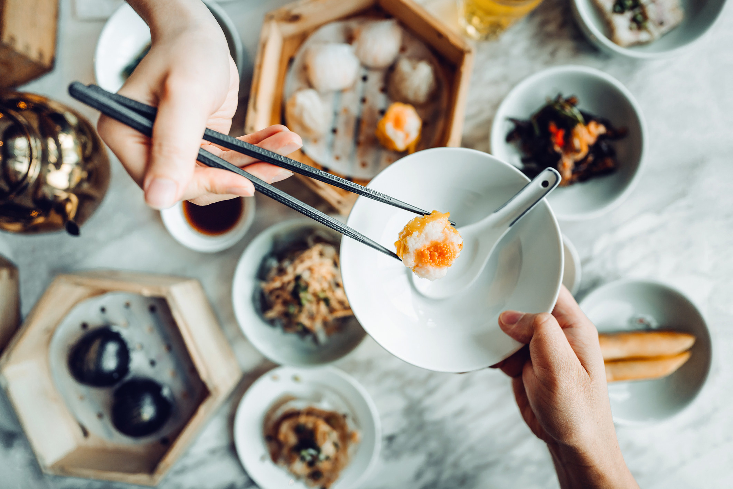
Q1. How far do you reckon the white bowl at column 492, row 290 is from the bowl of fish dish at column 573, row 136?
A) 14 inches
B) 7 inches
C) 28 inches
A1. B

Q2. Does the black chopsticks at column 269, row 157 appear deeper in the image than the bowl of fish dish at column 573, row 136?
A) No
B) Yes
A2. A

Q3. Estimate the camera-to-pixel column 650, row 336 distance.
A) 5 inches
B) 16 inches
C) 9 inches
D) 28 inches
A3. B

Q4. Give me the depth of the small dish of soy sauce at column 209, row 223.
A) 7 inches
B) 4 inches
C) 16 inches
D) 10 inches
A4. C

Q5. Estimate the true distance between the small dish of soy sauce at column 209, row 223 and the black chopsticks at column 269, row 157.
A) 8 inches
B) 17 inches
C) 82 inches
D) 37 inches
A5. A

